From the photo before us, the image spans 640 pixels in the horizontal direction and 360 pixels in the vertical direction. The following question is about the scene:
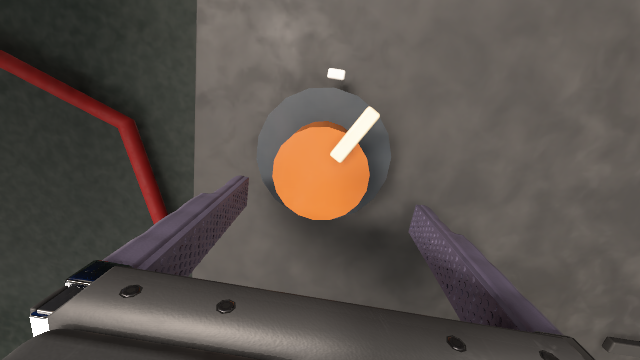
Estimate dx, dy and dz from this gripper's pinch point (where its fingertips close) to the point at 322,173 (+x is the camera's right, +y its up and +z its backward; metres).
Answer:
(-0.006, 0.024, 0.027)

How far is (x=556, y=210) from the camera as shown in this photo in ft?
0.891

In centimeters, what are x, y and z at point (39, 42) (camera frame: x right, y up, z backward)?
(-114.9, 56.3, -109.2)

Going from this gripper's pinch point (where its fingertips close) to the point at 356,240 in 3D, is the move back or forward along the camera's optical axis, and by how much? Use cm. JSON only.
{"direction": "forward", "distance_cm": 8.3}

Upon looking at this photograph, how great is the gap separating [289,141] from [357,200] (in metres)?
0.061

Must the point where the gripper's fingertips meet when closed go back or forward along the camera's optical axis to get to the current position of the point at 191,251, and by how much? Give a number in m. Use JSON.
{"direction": "back", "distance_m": 0.084}

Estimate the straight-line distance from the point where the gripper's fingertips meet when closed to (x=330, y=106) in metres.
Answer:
0.083

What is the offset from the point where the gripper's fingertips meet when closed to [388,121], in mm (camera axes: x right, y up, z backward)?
(57, 75, -46)

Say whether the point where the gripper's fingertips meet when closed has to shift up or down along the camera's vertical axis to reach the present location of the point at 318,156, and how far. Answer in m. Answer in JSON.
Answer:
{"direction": "up", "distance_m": 0.035}

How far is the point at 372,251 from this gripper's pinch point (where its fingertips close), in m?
0.116

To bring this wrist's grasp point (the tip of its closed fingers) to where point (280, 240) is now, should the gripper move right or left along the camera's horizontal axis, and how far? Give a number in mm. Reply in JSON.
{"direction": "left", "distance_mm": 51}

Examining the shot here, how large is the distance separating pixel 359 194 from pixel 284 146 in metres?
0.060

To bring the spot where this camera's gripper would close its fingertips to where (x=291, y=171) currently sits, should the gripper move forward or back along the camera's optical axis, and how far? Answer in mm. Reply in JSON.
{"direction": "back", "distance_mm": 27}

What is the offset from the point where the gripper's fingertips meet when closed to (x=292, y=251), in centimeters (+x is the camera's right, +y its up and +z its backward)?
(-3.8, -6.0, -9.0)

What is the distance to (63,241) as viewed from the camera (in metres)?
1.358

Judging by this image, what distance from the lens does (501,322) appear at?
100mm

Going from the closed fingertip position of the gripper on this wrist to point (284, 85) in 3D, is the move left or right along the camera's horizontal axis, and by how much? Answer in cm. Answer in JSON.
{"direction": "left", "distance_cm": 4.1}

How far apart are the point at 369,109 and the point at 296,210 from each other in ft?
0.275

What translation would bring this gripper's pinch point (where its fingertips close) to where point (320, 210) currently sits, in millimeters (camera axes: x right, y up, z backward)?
(-7, -2, 19)

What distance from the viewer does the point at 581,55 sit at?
23.1 centimetres
